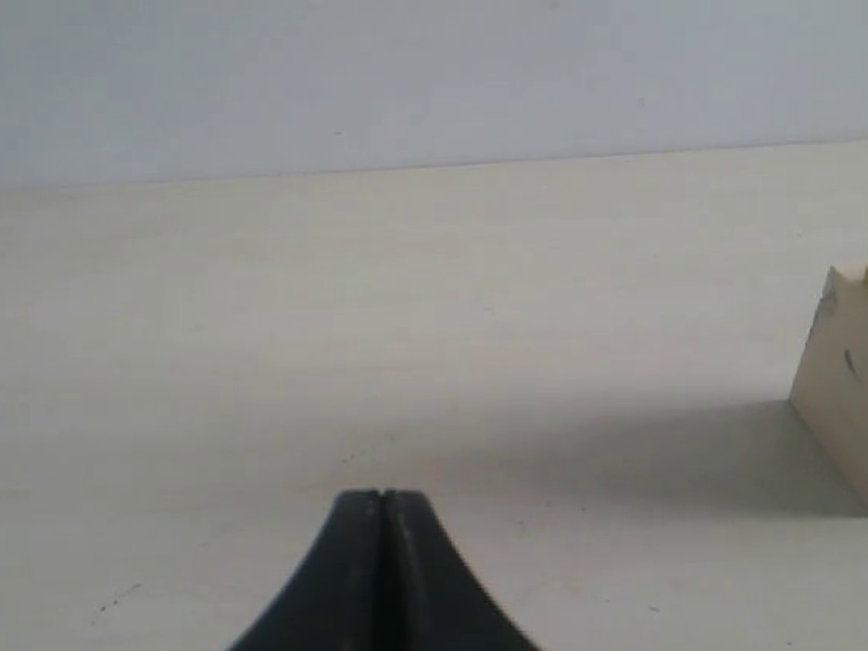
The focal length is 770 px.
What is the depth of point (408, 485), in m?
0.367
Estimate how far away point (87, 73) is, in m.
0.623
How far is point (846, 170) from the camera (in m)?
0.623
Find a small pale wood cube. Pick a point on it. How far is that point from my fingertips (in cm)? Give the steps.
Where the fingertips would meet: at (391, 549), depth ≈ 12.0 cm
Small pale wood cube: at (840, 386), depth ≈ 35.6 cm
Forward = object depth − fingertip depth = 35.6 − 12.0 = 23.6 cm
Right of the fingertips ≈ 20.7 cm
Down from the fingertips ≈ -1.2 cm
Total distance = √(forward² + right² + down²) = √(23.6² + 20.7² + (-1.2)²) = 31.4 cm
